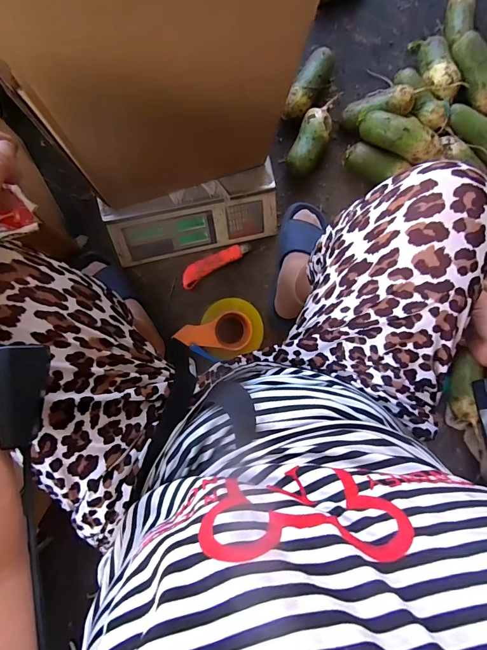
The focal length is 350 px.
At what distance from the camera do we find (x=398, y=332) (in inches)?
14.06

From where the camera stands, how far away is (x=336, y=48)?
796 millimetres

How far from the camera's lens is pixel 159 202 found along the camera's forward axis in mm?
662

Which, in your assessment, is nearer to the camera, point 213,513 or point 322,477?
point 213,513

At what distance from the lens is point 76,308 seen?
320 mm

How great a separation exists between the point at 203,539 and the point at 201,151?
577 mm

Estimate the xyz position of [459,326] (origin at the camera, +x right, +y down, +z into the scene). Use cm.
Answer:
(21.7, 0.2, 35.4)

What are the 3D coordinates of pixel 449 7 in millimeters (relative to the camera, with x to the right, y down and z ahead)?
(455, -701, 780)

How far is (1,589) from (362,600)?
207 millimetres

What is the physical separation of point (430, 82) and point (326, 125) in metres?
0.252

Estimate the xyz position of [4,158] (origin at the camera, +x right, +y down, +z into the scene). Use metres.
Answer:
(-0.180, -0.126, 0.267)

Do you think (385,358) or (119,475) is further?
(385,358)

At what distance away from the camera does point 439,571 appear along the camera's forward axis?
180 millimetres

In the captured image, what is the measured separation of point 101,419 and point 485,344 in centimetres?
43.6

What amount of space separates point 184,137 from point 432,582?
24.20 inches

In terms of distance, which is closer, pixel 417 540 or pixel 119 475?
pixel 417 540

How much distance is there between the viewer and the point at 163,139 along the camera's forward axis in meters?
0.566

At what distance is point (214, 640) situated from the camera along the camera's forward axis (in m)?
0.159

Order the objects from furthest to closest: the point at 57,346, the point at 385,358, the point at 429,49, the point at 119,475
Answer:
the point at 429,49
the point at 385,358
the point at 119,475
the point at 57,346

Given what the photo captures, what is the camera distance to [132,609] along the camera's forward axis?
0.189 meters

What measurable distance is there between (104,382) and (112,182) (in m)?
0.410

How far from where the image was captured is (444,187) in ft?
1.020

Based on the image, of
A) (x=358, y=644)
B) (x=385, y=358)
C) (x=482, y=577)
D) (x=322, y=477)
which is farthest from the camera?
(x=385, y=358)
